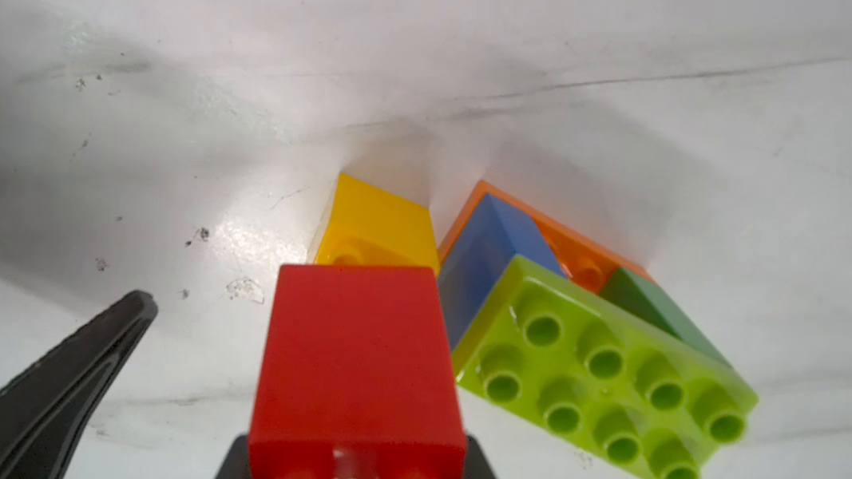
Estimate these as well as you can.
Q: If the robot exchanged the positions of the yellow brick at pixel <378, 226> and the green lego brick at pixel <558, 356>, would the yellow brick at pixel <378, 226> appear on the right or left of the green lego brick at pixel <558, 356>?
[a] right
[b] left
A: a
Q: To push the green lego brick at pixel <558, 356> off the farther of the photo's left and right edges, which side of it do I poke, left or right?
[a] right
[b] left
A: a
